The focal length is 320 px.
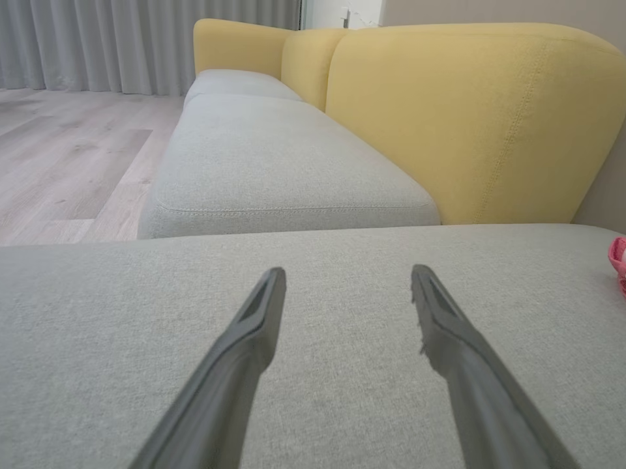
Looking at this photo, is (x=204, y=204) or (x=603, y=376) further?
(x=204, y=204)

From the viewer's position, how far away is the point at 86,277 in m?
0.297

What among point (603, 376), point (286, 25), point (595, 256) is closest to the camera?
point (603, 376)

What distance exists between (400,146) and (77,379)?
32.34 inches

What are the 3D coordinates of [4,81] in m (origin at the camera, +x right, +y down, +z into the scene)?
(-2.706, -1.343, 2.960)

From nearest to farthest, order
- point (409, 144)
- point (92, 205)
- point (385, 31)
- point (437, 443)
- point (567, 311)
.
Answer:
point (437, 443) < point (567, 311) < point (409, 144) < point (385, 31) < point (92, 205)

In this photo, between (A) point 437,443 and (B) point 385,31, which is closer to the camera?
(A) point 437,443

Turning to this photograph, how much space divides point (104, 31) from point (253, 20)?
1.312 metres

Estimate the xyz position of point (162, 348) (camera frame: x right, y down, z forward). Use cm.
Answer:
(-10.2, 7.8, 22.4)

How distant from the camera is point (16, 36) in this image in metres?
2.836

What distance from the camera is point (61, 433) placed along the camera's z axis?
0.172 m

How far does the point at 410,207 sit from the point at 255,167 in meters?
0.306

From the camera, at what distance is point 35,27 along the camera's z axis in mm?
2842

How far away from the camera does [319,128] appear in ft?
3.167

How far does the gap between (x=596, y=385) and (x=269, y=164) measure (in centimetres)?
57.4

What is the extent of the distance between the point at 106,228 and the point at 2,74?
3074 millimetres

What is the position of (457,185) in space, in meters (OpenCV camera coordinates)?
(0.303, -0.104, 0.646)

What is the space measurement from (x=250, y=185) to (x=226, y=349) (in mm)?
513

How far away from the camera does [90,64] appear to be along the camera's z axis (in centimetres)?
304.6

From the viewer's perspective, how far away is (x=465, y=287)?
29.9 cm

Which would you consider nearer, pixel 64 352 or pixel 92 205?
pixel 64 352

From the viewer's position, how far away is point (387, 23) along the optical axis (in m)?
1.568

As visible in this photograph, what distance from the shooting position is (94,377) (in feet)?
0.664
